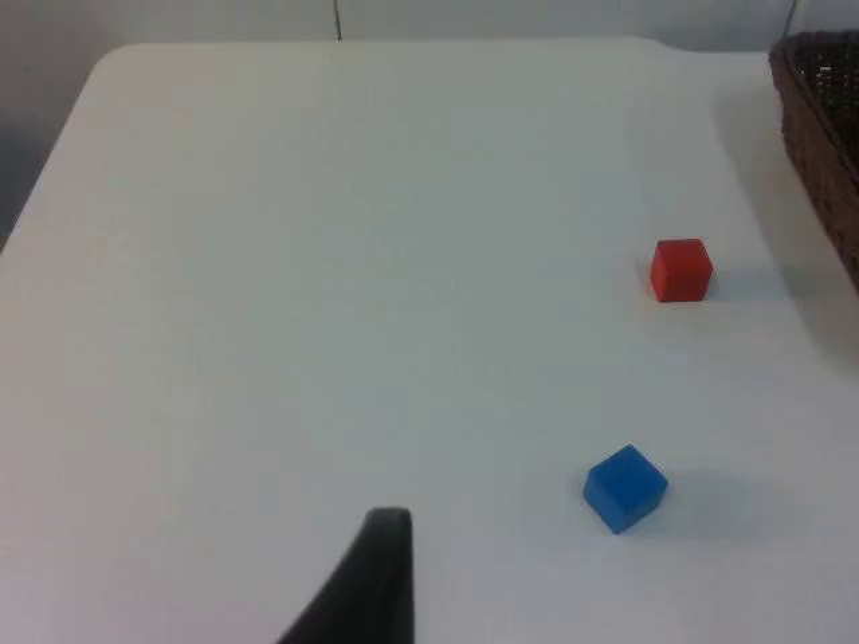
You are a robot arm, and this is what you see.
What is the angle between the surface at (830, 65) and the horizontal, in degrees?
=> 77°
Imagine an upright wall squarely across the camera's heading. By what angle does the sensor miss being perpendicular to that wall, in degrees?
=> 41°
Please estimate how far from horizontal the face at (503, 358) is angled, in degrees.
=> 0°
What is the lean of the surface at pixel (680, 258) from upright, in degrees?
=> 86°
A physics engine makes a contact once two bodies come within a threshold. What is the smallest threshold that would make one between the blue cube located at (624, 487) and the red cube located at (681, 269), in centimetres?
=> 13.2 centimetres
